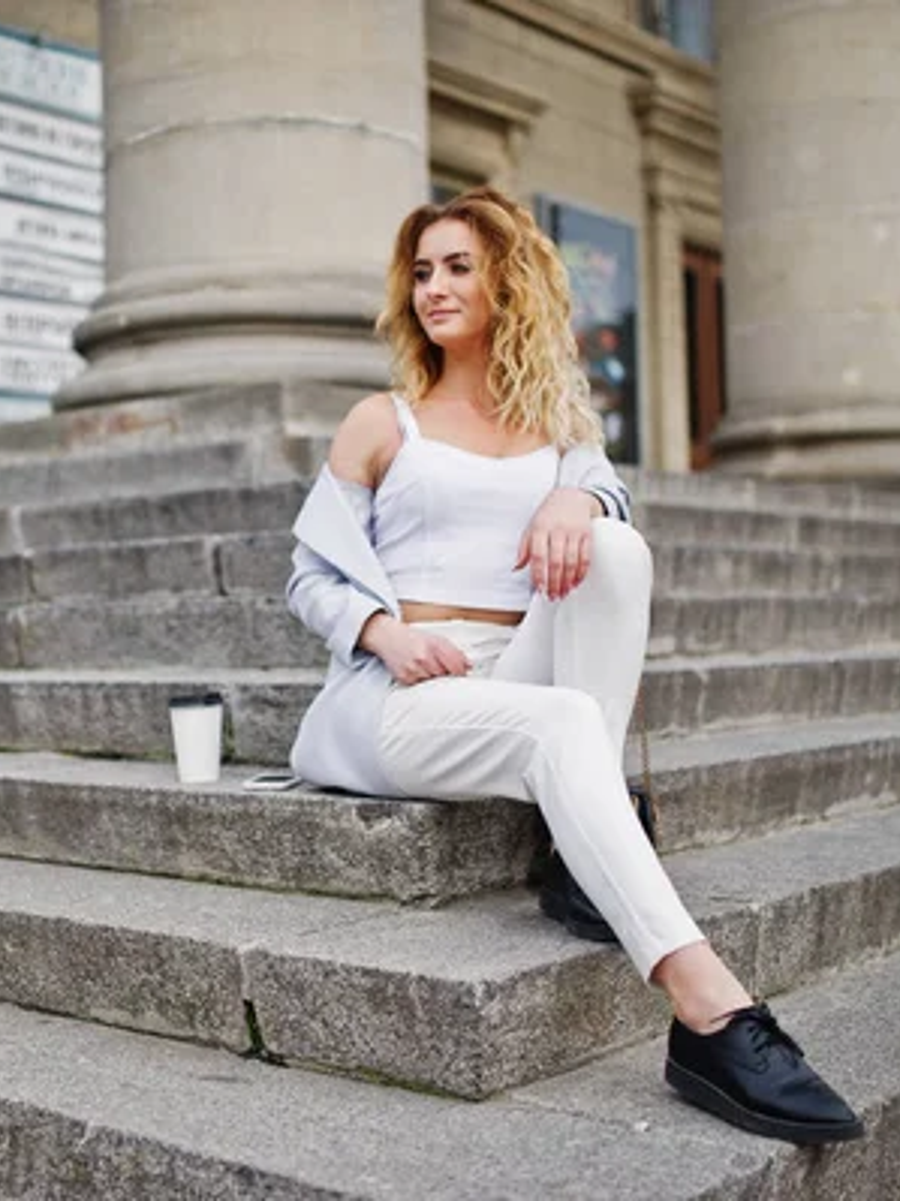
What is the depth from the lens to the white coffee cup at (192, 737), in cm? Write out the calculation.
Opposite edges: (196, 691), (196, 784)
True span across the line of sight ≈ 20.9 cm
Apparent span = 784 − 691 = 93 px
Focal length ≈ 1690 px
Distance from the camera = focal length × true span ÷ apparent span = 1690 × 20.9 ÷ 93 = 379.8 cm
